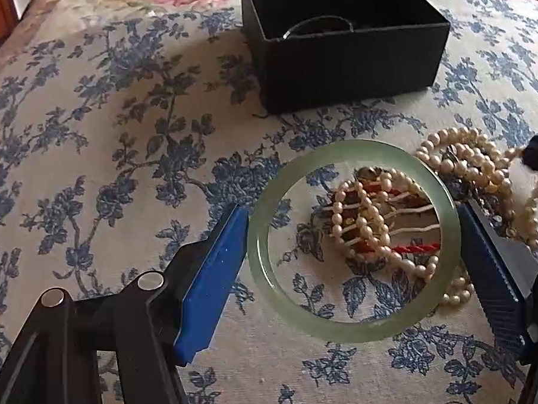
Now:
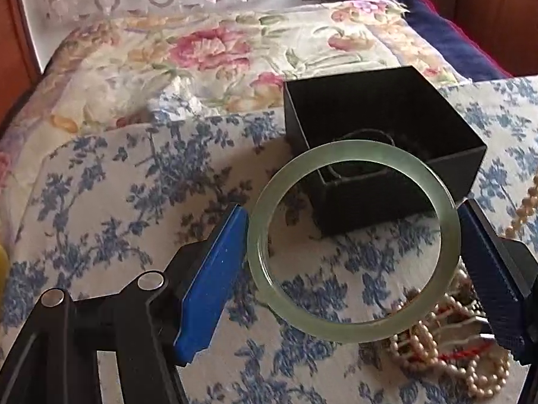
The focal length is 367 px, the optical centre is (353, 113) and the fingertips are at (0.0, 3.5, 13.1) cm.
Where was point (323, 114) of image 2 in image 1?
[280, 3]
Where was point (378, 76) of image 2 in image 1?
out of view
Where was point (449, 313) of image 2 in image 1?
[405, 197]
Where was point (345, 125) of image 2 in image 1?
[303, 12]
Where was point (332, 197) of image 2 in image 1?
[272, 57]
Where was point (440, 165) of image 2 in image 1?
[398, 33]
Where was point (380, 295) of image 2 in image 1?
[326, 176]
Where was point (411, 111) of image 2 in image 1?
[375, 4]
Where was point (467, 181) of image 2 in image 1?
[429, 60]
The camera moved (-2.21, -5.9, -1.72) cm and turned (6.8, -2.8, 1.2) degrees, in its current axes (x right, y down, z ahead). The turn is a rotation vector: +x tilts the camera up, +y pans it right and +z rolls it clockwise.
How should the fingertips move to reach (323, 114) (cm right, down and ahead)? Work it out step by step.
Match in image 1: (280, 3)
Lens distortion: too large to triangulate
Depth by eye ≈ 33.5 cm
Right of the camera = (x - centre x) * depth / focal length = (323 - 353) * 33.5 / 367 = -2.7 cm
Down from the camera = (y - centre y) * depth / focal length = (114 - 113) * 33.5 / 367 = 0.1 cm
From the fingertips = (right, down, depth) - fingertips = (-2.7, 0.1, 33.5) - (0.0, 3.5, 13.1) = (-2.7, -3.4, 20.4) cm
Between the fingers? no
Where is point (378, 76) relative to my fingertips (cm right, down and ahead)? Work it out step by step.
Match in image 1: out of view, so can't triangulate
Depth by eye ≈ 34.3 cm
Right of the camera = (x - centre x) * depth / focal length = (378 - 353) * 34.3 / 367 = 2.3 cm
Down from the camera = (y - centre y) * depth / focal length = (76 - 113) * 34.3 / 367 = -3.5 cm
From the fingertips = (right, down, depth) - fingertips = (2.3, -3.5, 34.3) - (0.0, 3.5, 13.1) = (2.3, -7.0, 21.2) cm
Between the fingers? no
